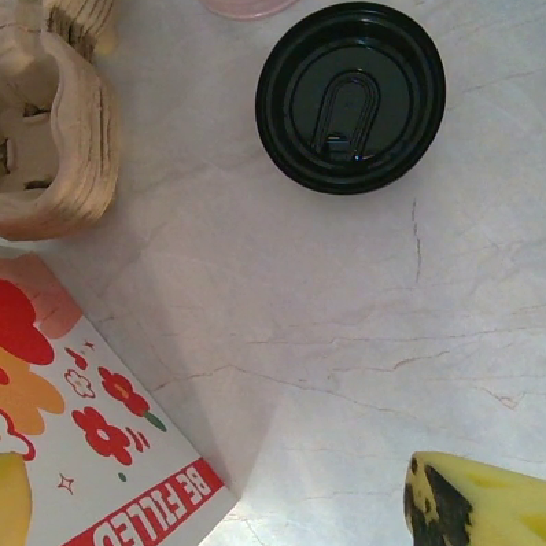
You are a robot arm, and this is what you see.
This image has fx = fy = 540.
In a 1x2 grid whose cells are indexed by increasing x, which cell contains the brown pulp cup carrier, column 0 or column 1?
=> Column 0.
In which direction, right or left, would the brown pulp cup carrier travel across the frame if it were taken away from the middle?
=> Left.
